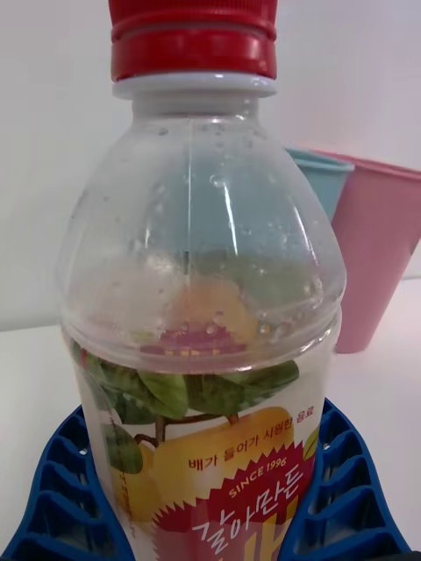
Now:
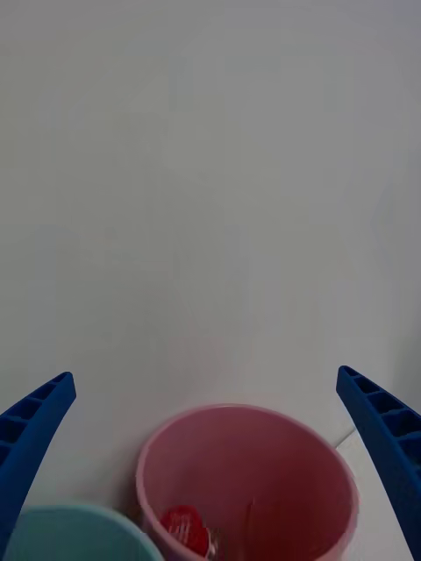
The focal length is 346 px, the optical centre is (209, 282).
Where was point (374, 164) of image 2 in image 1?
out of view
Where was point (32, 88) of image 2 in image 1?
out of view
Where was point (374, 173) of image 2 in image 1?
out of view
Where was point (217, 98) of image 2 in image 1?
out of view
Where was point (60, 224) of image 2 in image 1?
out of view
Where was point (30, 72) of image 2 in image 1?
out of view
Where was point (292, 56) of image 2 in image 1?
out of view
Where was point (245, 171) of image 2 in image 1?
out of view
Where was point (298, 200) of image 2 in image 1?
out of view
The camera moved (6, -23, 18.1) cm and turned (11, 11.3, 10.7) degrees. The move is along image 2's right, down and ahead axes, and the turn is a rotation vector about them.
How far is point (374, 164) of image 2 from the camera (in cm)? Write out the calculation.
Same point in image 1: out of view, so can't triangulate
Estimated depth ≈ 46.7 cm
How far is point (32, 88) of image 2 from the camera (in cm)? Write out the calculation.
Same point in image 1: out of view, so can't triangulate
Estimated depth ≈ 19.2 cm
